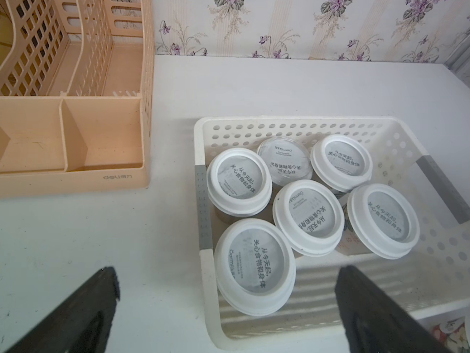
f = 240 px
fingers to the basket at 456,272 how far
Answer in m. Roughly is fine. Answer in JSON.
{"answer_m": 0.32}

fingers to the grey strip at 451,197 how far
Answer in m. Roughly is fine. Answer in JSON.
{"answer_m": 0.31}

